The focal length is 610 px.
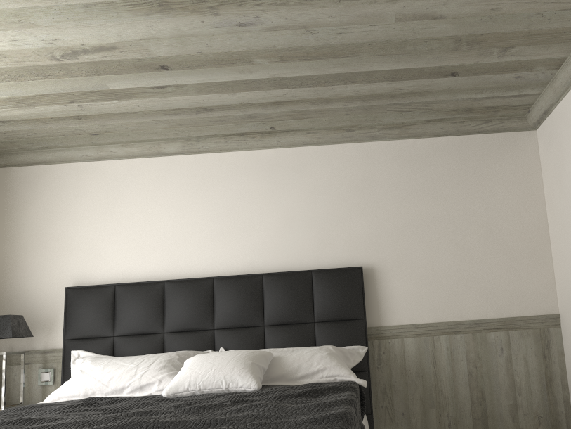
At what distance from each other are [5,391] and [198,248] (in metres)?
1.73

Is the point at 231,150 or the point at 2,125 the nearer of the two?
the point at 2,125

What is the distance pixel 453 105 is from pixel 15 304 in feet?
12.8

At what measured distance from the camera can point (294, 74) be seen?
4.06m

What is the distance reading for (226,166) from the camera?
531 cm

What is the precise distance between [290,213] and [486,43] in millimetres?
2172

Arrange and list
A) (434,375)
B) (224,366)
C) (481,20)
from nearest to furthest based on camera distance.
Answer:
(481,20) → (224,366) → (434,375)

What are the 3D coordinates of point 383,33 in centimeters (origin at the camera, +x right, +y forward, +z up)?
(57, 352, 104)

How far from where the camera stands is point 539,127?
4.93 meters

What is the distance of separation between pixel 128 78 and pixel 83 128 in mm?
1064

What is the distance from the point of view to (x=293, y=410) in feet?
8.86

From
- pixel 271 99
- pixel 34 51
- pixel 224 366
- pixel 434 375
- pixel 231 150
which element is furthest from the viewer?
pixel 231 150

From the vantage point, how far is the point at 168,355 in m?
4.60

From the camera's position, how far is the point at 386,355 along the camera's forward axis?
484 cm

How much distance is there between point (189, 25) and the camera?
3.41 meters

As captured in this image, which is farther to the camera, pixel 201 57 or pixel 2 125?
pixel 2 125

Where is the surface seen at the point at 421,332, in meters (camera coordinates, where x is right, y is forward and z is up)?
(1.09, 4.83, -0.95)

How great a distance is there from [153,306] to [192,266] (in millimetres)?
445

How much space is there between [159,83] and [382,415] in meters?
2.96

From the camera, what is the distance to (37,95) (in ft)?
14.1

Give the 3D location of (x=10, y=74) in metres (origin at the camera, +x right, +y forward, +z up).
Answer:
(-1.65, 3.97, 0.85)

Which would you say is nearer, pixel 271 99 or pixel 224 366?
pixel 224 366

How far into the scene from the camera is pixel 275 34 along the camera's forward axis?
352 cm
